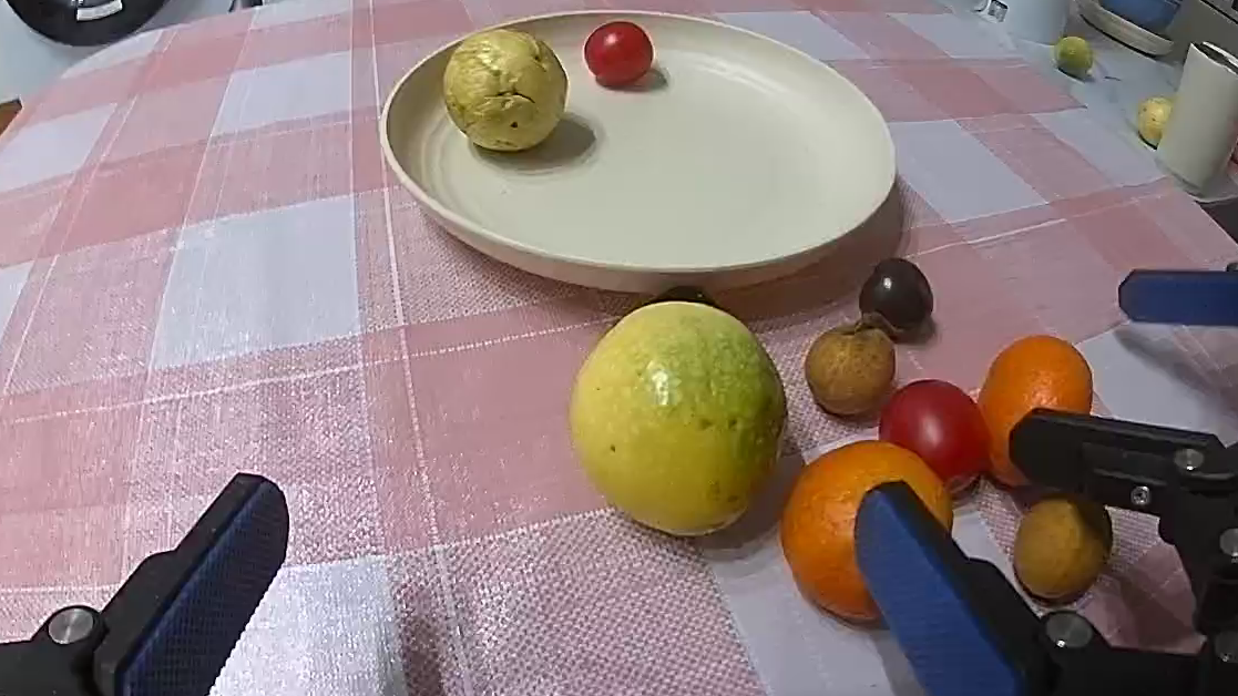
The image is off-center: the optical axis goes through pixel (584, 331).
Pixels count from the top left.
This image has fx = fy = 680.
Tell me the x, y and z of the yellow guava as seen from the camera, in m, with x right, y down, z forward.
(-0.024, -0.068, 0.237)
